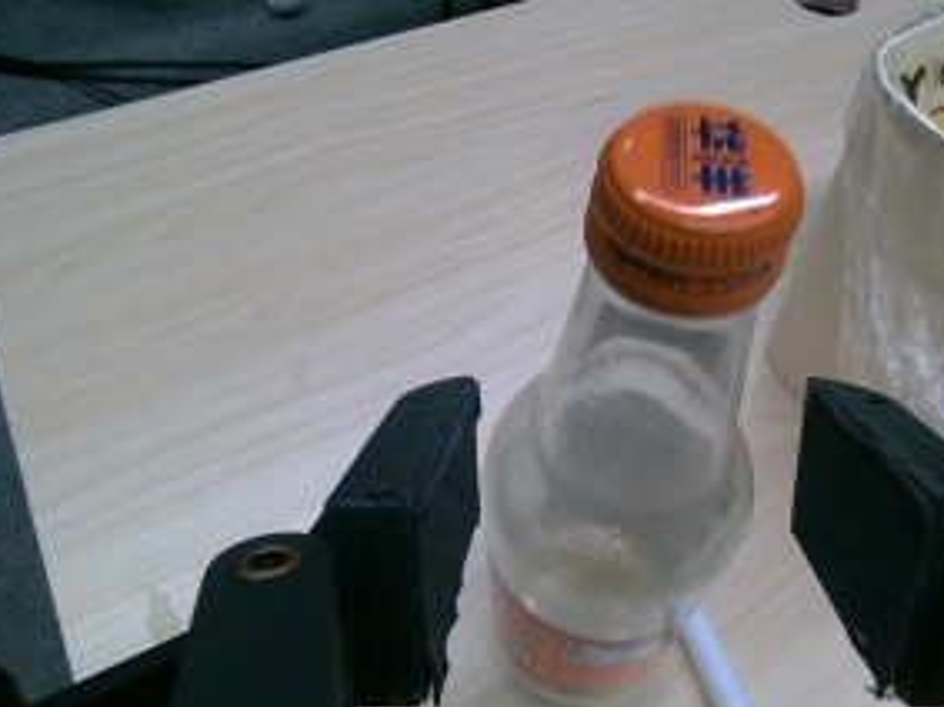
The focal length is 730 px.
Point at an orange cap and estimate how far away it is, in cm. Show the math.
Pixel: (695, 191)
Opposite edges: (659, 309), (726, 107)
Apparent size = sqrt((726 - 659)**2 + (309 - 107)**2) = 213 px
Actual size ~ 3.0 cm
Distance from the camera = focal length * actual size / apparent size = 730 * 3.0 / 213 = 10.3 cm
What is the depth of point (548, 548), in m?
0.154
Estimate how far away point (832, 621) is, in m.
0.275
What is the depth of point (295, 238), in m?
0.360
